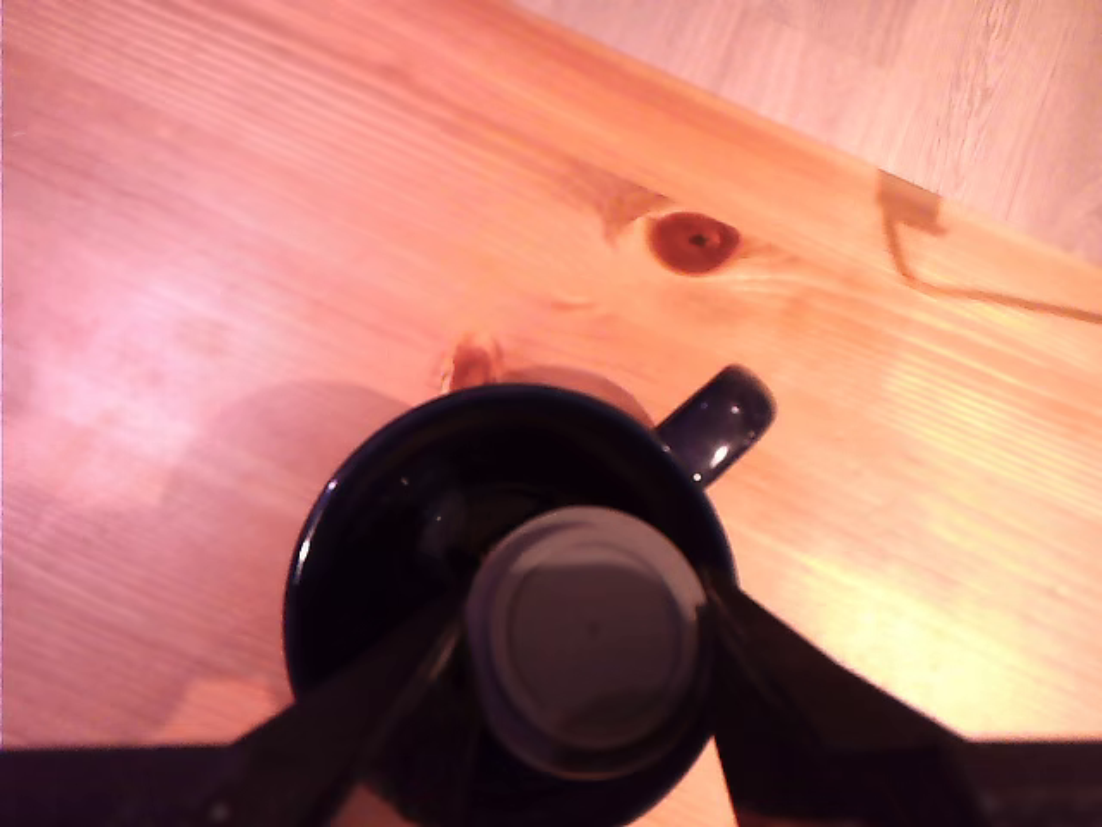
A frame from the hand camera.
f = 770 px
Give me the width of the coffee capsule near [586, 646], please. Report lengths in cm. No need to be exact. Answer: 3 centimeters
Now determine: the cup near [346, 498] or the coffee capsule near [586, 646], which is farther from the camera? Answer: The cup
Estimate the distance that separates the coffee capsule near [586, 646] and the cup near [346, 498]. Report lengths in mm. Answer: 60 millimeters
